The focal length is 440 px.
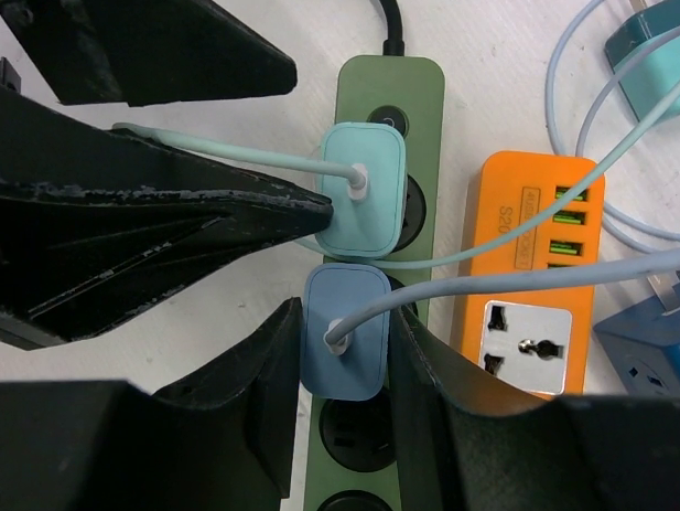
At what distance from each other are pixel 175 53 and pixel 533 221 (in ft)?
0.459

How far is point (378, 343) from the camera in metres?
0.131

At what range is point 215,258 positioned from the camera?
4.83 inches

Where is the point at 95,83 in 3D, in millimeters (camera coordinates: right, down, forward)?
(-75, -53, 134)

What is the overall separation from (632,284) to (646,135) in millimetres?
69

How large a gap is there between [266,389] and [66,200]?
4.7cm

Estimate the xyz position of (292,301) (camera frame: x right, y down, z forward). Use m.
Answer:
(-0.015, 0.015, 0.139)

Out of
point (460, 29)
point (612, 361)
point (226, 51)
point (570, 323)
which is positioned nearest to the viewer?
point (226, 51)

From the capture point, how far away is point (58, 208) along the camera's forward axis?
0.240 ft

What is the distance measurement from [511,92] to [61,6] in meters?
0.179

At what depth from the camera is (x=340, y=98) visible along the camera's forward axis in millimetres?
183

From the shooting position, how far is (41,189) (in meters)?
0.066

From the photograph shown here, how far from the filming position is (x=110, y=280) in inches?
4.17

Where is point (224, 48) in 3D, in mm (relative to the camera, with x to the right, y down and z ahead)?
(-35, -62, 131)

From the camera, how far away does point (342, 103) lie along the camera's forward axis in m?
0.183

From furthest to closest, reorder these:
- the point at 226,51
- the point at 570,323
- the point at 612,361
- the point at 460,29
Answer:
the point at 460,29
the point at 612,361
the point at 570,323
the point at 226,51

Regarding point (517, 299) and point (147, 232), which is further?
point (517, 299)

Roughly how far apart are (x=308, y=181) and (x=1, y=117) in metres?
0.155

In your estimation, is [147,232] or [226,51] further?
[226,51]

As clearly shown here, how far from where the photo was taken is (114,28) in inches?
4.65

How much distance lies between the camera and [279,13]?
0.219m

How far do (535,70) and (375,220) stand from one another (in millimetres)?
131

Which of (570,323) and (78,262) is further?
(570,323)
